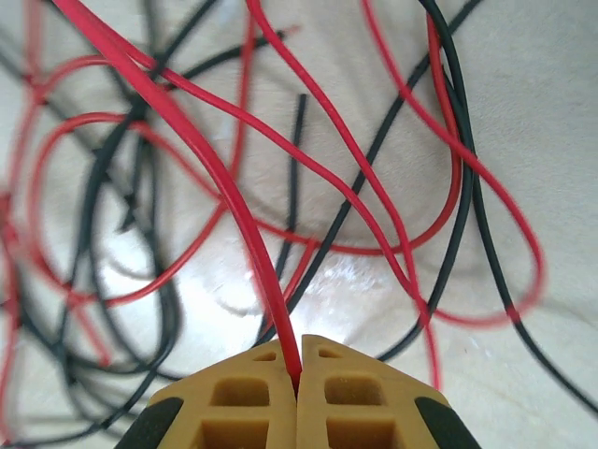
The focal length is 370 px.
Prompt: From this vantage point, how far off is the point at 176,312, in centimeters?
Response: Its depth is about 14.8 centimetres.

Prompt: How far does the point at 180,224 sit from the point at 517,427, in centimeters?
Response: approx 16.5 centimetres

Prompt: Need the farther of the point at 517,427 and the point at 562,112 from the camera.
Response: The point at 517,427 is further away.

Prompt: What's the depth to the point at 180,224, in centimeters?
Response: 14.3 centimetres.

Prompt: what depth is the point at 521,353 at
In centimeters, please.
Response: Close to 14.9 centimetres.

